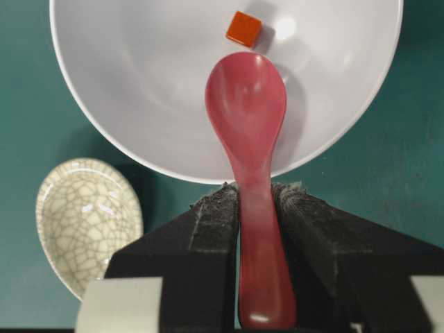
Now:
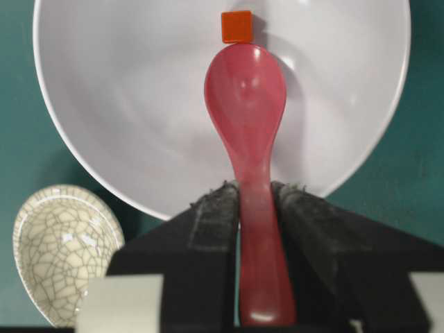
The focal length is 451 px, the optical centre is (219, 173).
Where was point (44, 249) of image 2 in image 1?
[66, 223]
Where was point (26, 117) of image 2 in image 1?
[46, 98]
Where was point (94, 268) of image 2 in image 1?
[114, 241]
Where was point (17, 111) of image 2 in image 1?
[38, 92]
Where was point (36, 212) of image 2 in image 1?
[57, 186]
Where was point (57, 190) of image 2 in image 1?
[77, 163]
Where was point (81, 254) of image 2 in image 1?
[101, 228]
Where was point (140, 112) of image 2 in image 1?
[152, 84]
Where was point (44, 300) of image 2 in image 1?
[67, 271]
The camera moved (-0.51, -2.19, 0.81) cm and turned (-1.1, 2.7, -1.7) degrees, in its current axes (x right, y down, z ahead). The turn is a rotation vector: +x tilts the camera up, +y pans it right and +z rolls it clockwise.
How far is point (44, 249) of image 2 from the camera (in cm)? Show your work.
In image 1: (66, 223)
Lens distortion: small
Without the rotation = (66, 223) rotated by (1.1, -2.7, 1.7) degrees = (41, 210)
Parallax in y = 210 - 249 = -39 px
Pixels from centre = 210 - 173 = 37 px
Depth = (focal length * move down - pixels from centre * move ahead) / parallax = (451 * (-2.19) - 37 * 0.81) / (-39) = (-987.69 - 29.97) / (-39) = -1017.66 / (-39) = 26.1 cm
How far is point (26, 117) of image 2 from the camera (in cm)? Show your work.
In image 1: (46, 98)
Lens distortion: small
Without the rotation = (46, 98) rotated by (1.1, -2.7, 1.7) degrees = (23, 82)
Parallax in y = 82 - 117 = -35 px
Pixels from centre = 82 - 173 = -91 px
Depth = (focal length * move down - pixels from centre * move ahead) / parallax = (451 * (-2.19) - (-91) * 0.81) / (-35) = (-987.69 - (-73.71)) / (-35) = -913.98 / (-35) = 26.1 cm
